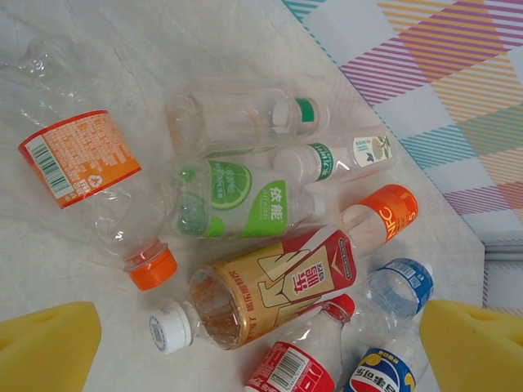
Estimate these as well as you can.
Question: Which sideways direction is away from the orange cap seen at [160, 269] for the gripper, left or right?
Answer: right

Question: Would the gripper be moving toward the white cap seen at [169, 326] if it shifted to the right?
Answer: No.

